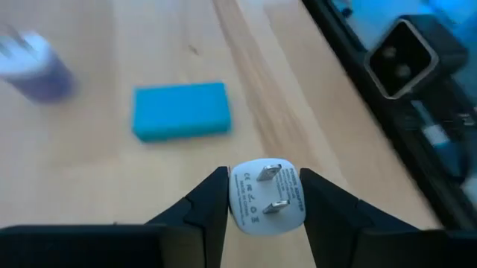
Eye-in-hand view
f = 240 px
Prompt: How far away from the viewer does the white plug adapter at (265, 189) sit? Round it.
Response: Around 4in.

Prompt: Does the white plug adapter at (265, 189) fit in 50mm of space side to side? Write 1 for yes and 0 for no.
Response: 1

